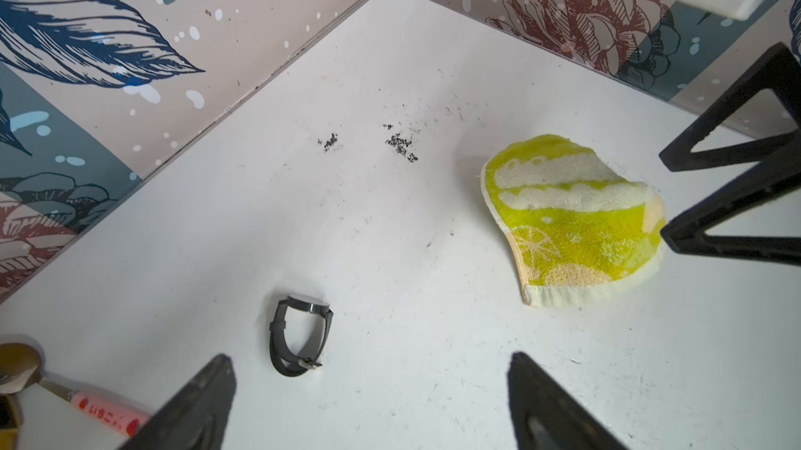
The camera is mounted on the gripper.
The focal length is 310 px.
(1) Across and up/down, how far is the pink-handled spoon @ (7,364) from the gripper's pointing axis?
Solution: left: 31.7cm, down: 16.2cm
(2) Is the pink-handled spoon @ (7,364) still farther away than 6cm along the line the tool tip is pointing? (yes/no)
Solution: yes
